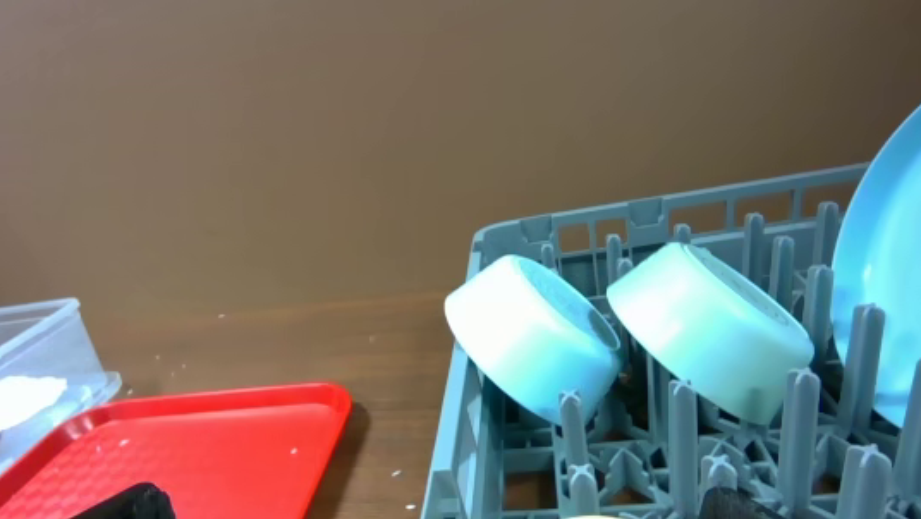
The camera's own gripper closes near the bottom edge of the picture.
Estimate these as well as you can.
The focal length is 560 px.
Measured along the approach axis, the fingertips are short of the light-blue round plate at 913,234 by 24.3 centimeters.
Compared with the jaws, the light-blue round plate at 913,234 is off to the right.
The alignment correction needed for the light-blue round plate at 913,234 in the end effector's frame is 28.0 centimeters to the right and 2.4 centimeters down.
